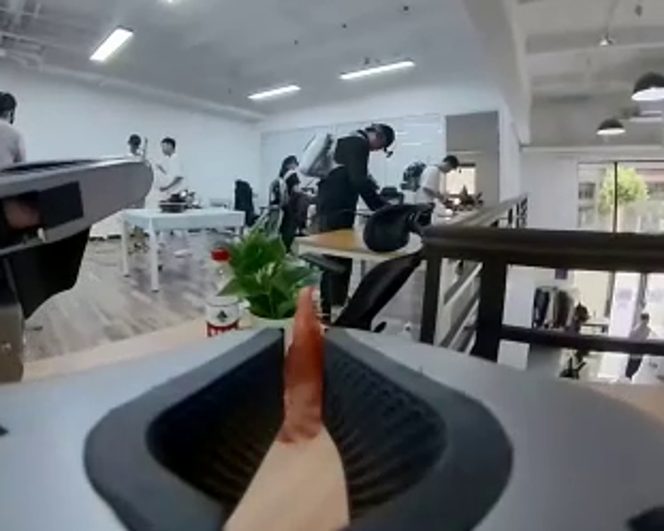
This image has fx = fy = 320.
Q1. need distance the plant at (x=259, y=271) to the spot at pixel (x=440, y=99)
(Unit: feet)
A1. 18.1

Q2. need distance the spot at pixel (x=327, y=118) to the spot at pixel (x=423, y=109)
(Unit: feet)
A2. 6.0

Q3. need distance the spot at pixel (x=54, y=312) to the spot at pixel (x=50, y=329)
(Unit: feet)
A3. 1.1

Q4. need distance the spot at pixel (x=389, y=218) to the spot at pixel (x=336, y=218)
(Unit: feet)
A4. 5.6

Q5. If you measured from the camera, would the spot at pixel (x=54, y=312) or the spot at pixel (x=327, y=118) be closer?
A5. spot at pixel (x=54, y=312)

